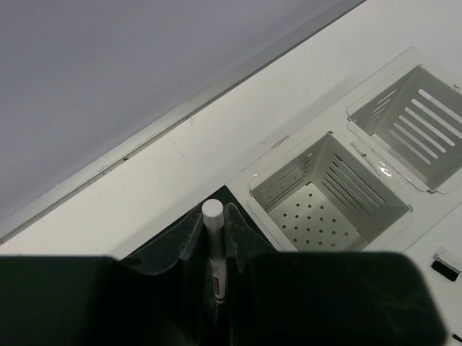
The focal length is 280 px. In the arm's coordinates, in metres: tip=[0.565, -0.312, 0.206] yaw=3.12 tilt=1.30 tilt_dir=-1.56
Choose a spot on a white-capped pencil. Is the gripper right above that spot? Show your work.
White-capped pencil: at (213, 214)
Where the gripper would land: (239, 257)
Gap right in the picture ~ 0.003 m
Gap up in the picture ~ -0.014 m, ignoring height (the point only appears above the landing spot because of the viewpoint)
Picture right, in the arm's axes = (cos(yaw), sin(yaw)) = (cos(3.12), sin(3.12)) = (-1.000, 0.022)
Picture up, in the arm's axes = (-sin(yaw), cos(yaw)) = (-0.022, -1.000)
Move = gap right * picture right + gap up * picture up = 0.003 * (-1.000, 0.022) + (-0.014) * (-0.022, -1.000) = (-0.003, 0.014) m
Target = tip + move = (0.565, -0.312) + (-0.003, 0.014) = (0.562, -0.298) m
Distance to move = sqrt((-0.003)**2 + 0.014**2) = 0.014 m
Lined up (within 0.02 m)? 0.014 < 0.02, so yes
